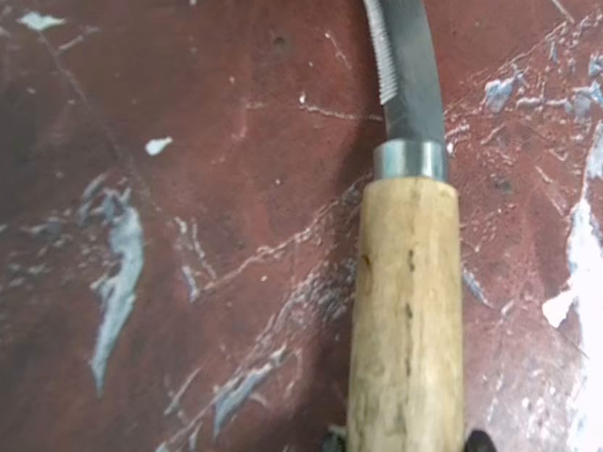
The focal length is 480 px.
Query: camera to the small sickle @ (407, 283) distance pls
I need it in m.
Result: 0.090 m
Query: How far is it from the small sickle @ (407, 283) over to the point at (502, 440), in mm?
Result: 45 mm
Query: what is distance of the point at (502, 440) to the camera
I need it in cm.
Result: 10.5 cm
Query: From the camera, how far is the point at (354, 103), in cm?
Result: 12.2 cm
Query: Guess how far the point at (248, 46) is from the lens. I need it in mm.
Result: 125 mm
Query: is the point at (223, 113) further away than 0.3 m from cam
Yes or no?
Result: no
